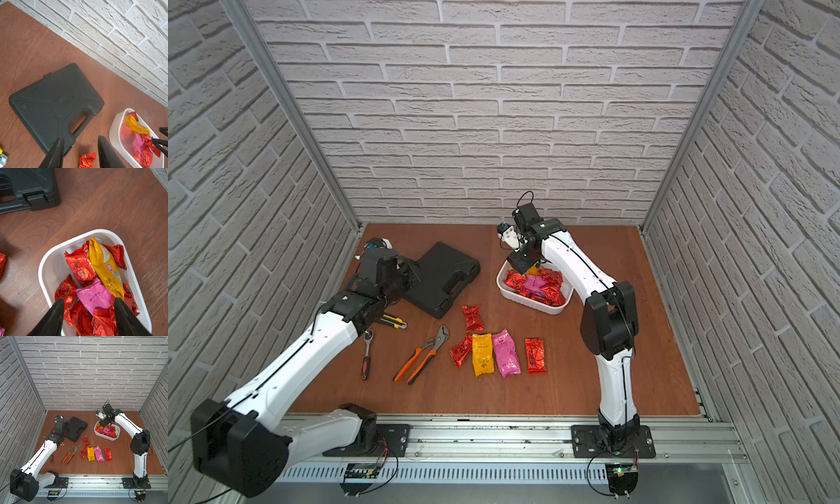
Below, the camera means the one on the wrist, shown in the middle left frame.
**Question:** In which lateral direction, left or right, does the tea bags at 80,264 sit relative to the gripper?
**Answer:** Left

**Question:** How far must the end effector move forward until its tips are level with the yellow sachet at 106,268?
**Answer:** Approximately 0.078 m

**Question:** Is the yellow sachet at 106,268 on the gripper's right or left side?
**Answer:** Right

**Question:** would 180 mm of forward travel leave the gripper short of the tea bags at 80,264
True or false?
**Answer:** False

